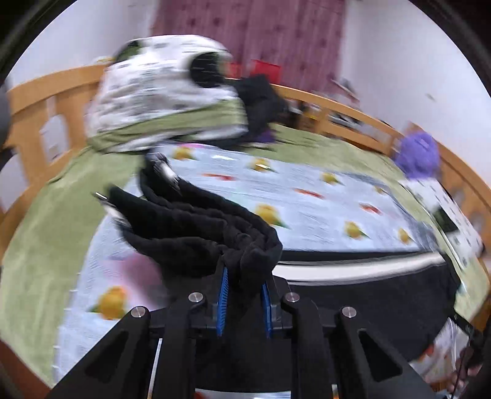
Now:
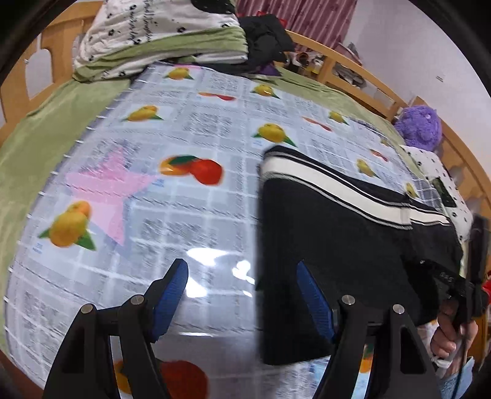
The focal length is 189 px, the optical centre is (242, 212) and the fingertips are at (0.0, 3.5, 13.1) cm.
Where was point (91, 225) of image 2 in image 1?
[130, 305]
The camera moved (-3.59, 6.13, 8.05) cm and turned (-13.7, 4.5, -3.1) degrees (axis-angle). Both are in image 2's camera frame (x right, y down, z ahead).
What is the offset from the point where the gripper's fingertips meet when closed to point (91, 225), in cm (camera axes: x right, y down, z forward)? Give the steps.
In image 1: (130, 305)
Lens distortion: too large to triangulate
Depth by eye ≈ 14.9 cm
Right of the camera ≈ -15.7 cm
Down from the camera ≈ 1.3 cm
Offset = (right, down, depth) − fingertips = (-15.7, 1.3, 14.9) − (0.0, 3.5, 13.1) = (-15.7, -2.2, 1.8) cm
Would closing now pinch that exact spot? no
